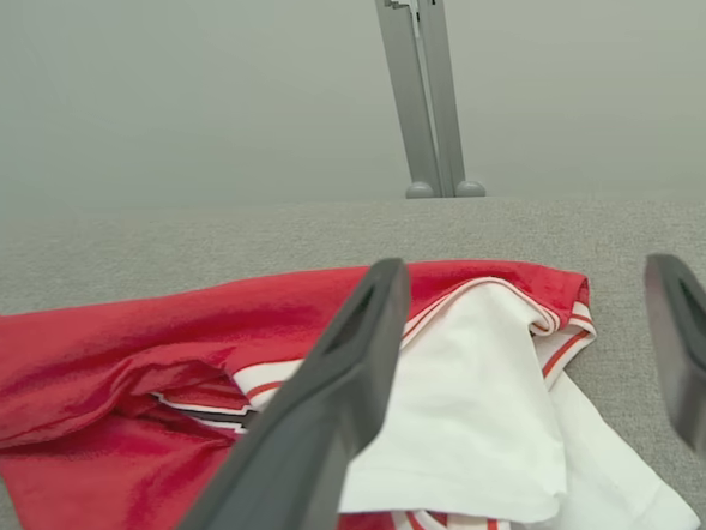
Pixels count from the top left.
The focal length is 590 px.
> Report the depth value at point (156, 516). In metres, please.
0.261 meters
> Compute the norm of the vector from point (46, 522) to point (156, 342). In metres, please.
0.078 meters
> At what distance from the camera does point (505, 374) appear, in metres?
0.246 meters
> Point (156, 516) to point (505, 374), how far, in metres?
0.147 meters
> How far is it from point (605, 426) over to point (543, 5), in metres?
0.528 meters
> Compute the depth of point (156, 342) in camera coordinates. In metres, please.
0.293 meters
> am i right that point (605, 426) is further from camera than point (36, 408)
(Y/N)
N
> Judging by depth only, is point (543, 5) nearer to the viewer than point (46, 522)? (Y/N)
N
